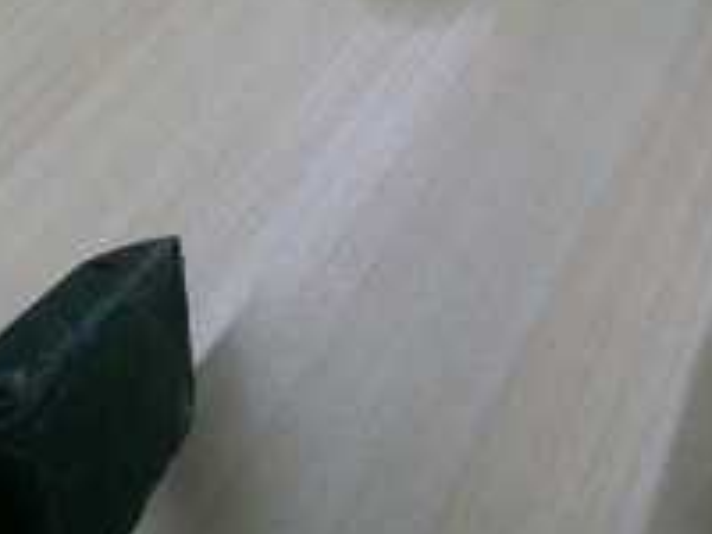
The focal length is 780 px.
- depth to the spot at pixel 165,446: 0.084 m
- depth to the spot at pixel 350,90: 0.127 m
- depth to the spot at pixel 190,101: 0.128 m
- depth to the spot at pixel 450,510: 0.098 m
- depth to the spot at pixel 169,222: 0.119 m
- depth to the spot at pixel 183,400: 0.090 m
